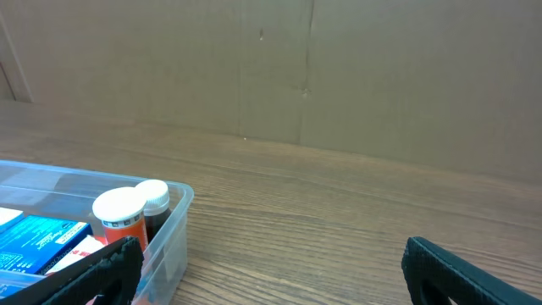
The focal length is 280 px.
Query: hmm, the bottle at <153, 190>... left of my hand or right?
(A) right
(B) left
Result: (B)
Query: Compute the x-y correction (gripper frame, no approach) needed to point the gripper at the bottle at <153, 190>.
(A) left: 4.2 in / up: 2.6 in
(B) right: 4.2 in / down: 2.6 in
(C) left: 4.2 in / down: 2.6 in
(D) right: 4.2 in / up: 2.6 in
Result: (C)
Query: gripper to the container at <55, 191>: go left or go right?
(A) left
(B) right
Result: (A)
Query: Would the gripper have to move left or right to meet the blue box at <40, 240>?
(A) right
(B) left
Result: (B)
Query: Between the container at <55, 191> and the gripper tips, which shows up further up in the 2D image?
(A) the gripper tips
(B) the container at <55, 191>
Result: (B)
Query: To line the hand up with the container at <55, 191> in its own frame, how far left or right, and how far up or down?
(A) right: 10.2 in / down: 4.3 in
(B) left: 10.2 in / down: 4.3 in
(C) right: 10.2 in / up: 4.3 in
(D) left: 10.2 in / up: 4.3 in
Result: (B)
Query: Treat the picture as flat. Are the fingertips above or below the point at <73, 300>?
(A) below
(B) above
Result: (B)
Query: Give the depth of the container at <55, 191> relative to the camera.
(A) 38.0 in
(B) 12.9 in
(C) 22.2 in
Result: (B)
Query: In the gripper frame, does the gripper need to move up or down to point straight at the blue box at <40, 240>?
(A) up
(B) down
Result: (B)
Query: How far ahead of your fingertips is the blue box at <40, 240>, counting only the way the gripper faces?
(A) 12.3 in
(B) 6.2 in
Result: (B)
